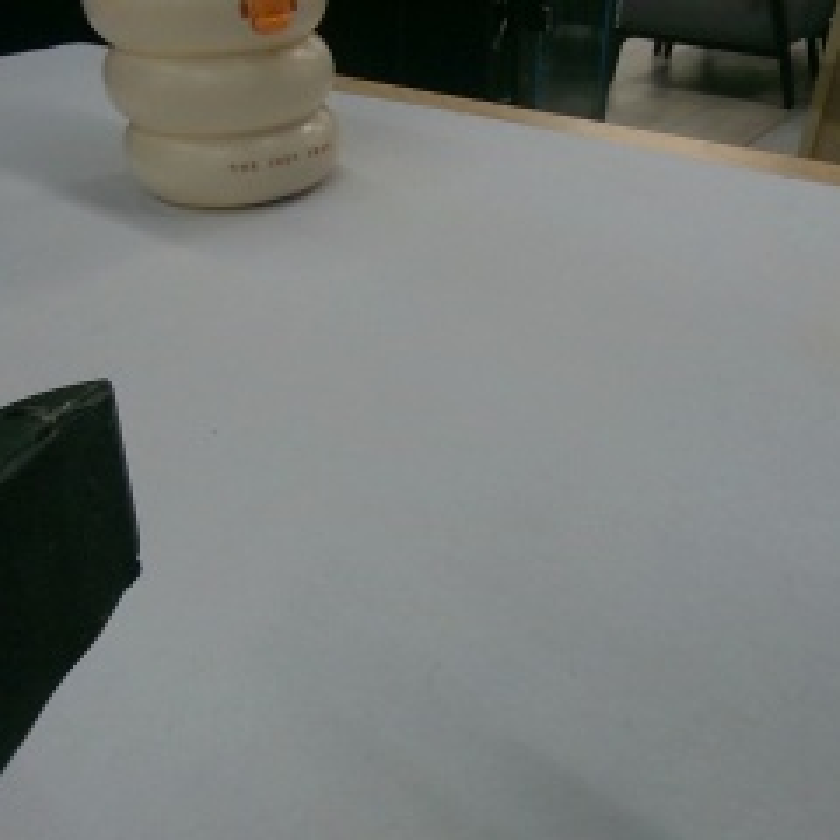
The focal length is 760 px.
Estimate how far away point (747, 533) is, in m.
0.18
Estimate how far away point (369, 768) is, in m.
0.14
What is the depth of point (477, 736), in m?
0.14
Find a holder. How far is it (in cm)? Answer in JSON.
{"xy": [225, 106], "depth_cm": 32.4}
